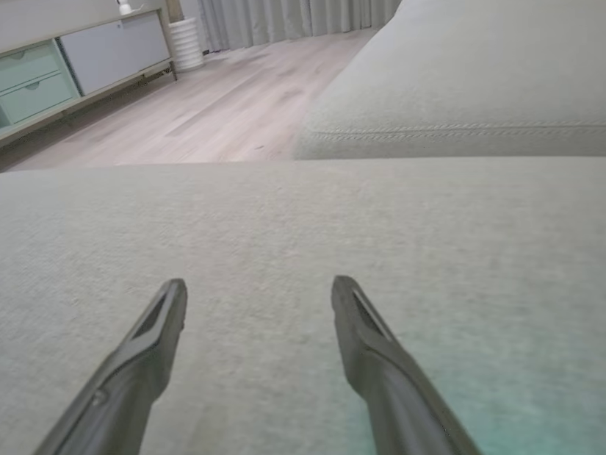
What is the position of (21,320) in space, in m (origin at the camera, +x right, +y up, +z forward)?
(-0.125, -0.041, 0.142)

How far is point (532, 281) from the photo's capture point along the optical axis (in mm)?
130

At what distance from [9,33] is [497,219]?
270.8 centimetres

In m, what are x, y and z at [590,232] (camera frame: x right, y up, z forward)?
(0.109, -0.002, 0.151)

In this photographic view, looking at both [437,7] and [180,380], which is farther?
[437,7]

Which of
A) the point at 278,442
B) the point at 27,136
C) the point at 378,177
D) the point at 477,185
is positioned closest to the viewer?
the point at 278,442

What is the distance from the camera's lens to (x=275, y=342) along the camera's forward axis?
117mm

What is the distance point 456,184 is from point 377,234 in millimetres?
65

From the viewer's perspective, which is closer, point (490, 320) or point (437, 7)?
point (490, 320)

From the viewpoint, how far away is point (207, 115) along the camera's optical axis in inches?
72.48

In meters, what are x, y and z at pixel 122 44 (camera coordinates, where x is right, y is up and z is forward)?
(-1.155, 1.176, 2.271)

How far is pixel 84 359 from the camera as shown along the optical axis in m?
0.119

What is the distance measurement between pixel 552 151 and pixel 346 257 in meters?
0.300

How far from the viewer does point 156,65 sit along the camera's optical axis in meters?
2.594

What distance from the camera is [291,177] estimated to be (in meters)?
0.239

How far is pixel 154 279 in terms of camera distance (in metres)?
0.154

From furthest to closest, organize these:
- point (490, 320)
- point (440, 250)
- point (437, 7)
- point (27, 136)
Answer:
point (27, 136)
point (437, 7)
point (440, 250)
point (490, 320)

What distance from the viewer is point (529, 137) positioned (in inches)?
14.30

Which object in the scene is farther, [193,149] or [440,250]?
[193,149]

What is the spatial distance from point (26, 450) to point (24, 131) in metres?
2.362

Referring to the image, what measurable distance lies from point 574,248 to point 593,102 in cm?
29.1

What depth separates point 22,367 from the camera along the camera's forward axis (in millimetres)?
119

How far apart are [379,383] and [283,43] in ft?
11.978
